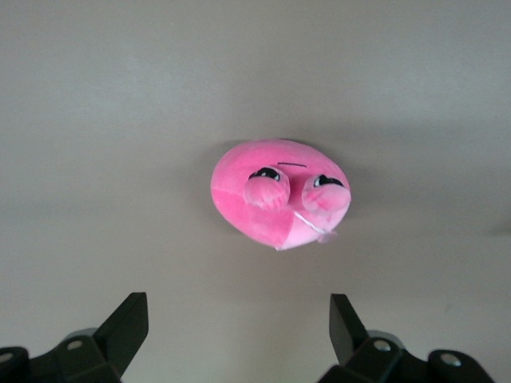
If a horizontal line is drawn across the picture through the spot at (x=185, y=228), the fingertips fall below it.
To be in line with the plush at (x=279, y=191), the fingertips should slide 1.2 inches right.
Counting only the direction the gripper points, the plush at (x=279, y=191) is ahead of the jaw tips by 5.8 inches.
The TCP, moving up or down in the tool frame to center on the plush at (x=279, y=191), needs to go 2.1 inches up.
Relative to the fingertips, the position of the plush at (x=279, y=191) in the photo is higher.
